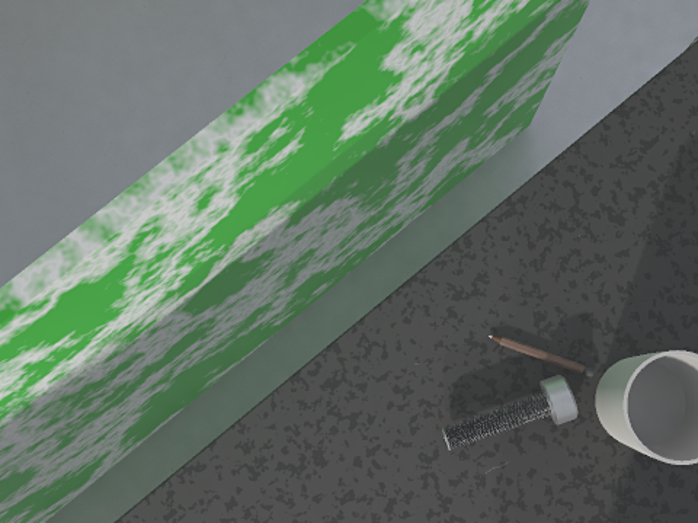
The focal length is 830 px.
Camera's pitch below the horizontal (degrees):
81
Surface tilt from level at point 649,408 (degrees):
0
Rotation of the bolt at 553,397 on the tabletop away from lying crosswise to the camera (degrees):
18
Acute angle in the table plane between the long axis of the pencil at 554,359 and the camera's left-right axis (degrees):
20
